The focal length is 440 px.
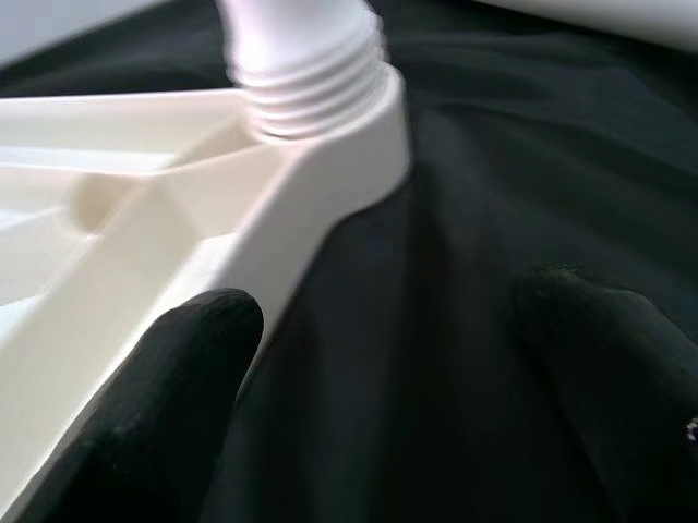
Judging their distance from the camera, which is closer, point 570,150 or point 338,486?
point 338,486

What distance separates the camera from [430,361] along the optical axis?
11.3 cm

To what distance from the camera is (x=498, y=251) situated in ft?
0.445

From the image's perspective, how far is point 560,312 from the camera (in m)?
0.084

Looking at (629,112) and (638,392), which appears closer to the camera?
(638,392)

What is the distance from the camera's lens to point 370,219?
158 millimetres

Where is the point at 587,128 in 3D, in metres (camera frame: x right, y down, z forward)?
(0.095, -0.051, 0.177)

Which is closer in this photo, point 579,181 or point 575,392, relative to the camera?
point 575,392

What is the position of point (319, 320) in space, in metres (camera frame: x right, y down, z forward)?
(-0.009, 0.020, 0.134)

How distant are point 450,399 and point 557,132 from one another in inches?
4.97

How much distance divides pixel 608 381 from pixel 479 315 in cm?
4.9

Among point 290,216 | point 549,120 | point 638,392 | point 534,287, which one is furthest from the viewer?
point 549,120

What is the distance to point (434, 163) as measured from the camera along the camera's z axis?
18.0 centimetres

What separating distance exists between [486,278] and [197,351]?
0.086 metres

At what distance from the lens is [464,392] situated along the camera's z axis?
103mm

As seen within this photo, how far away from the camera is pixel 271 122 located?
15.3 centimetres

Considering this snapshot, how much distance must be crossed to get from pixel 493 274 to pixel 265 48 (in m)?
0.097

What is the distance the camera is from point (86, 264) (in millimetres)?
148

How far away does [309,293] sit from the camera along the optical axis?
0.450ft

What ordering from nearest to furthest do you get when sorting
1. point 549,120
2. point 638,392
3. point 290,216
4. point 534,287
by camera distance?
point 638,392
point 534,287
point 290,216
point 549,120

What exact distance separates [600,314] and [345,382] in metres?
0.064

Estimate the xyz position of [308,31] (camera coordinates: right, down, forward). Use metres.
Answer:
(-0.012, -0.067, 0.132)

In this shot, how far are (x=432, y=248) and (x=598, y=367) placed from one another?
0.076 m
